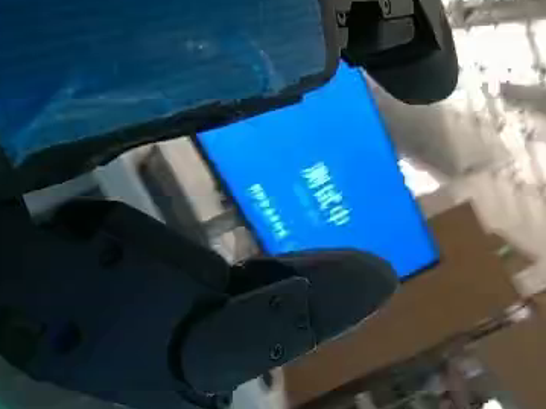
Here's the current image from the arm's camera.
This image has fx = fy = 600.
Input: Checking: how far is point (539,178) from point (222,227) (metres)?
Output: 4.02 meters.
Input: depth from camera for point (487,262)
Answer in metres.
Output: 3.54 meters.
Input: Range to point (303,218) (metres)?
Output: 1.27 meters.
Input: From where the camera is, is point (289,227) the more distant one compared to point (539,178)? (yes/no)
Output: No.
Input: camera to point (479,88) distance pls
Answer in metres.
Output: 4.93 meters.
